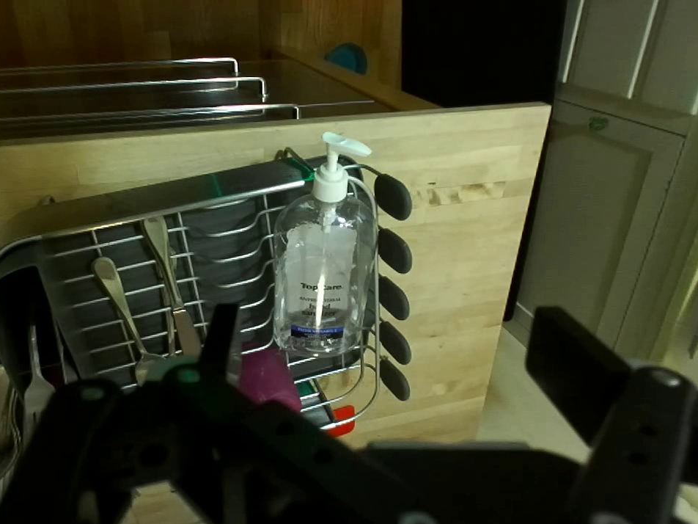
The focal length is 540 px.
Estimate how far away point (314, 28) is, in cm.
138.3
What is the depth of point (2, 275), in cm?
40.9
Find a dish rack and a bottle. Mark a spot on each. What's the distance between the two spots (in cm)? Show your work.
Dish rack: pixel (193, 206), depth ≈ 46.2 cm
Bottle: pixel (326, 224), depth ≈ 48.0 cm
Offset in the image plane ≈ 11.7 cm
Depth offset = 48.0 − 46.2 = 1.8 cm
Total distance = √(offset in the image plane² + depth offset²) = √(11.7² + 1.8²) = 11.8 cm
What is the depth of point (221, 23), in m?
1.319
